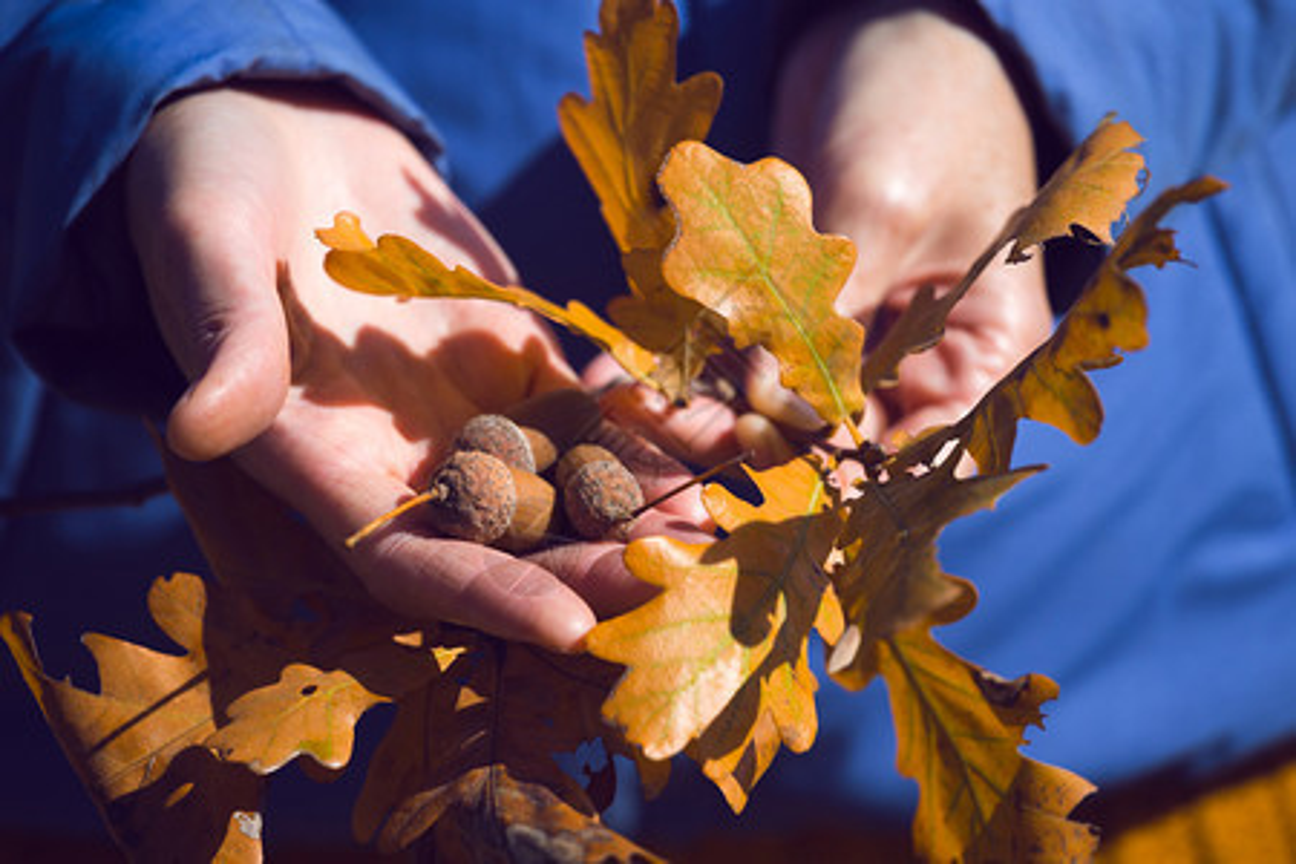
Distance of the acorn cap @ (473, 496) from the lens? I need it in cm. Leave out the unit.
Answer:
29.6
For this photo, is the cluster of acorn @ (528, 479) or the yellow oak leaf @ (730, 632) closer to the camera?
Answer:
yellow oak leaf
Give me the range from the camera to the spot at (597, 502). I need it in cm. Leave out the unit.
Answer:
30.8
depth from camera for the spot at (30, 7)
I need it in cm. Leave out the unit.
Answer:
42.9
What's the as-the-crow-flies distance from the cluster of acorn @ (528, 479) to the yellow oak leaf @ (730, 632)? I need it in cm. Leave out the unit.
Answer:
7.3
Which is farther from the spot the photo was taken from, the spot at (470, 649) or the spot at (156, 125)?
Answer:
spot at (156, 125)
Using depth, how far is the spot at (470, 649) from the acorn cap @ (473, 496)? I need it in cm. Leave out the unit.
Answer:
2.9
